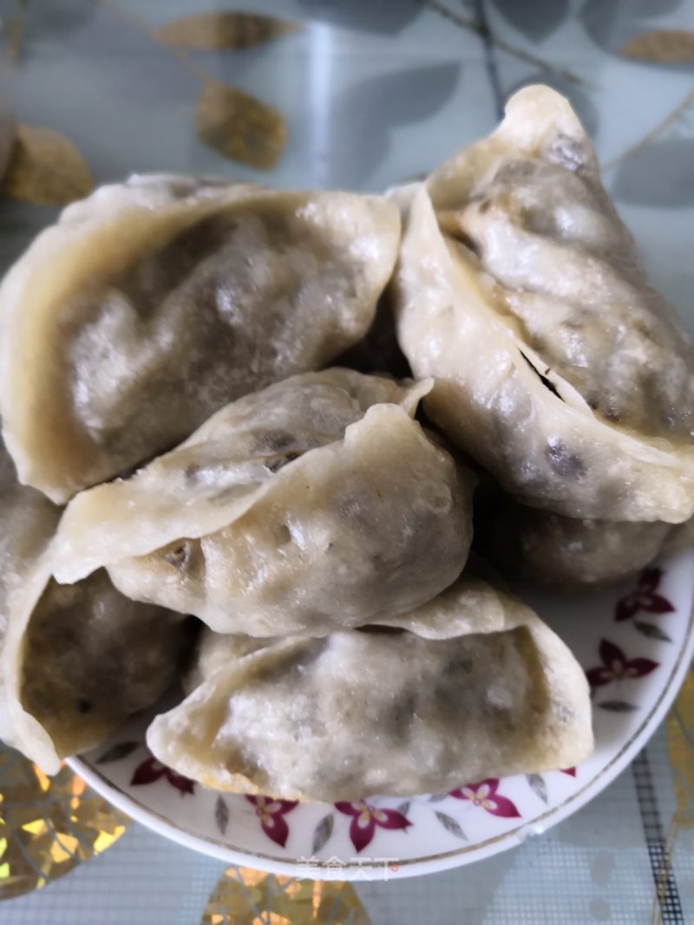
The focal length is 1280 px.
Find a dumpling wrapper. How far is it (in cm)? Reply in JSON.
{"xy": [388, 708], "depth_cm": 27.6}
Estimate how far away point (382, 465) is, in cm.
25.2
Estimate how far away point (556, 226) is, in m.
0.287
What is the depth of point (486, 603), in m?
0.273
